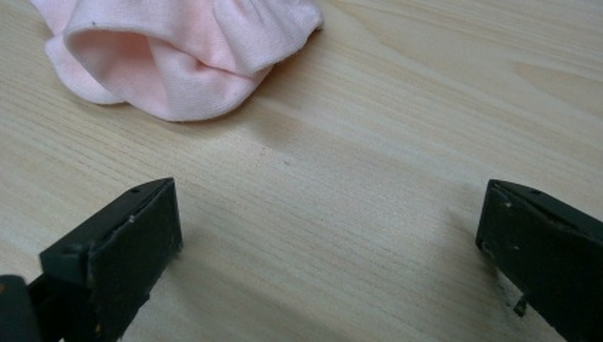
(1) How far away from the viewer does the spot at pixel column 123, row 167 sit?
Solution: Roughly 4.4 inches from the viewpoint.
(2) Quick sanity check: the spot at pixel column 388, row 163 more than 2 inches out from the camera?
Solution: Yes
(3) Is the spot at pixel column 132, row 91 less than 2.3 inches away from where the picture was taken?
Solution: No
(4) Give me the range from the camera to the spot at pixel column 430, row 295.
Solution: Somewhere near 3.6 inches.
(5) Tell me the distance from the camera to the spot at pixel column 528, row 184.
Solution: It's about 4.2 inches away.
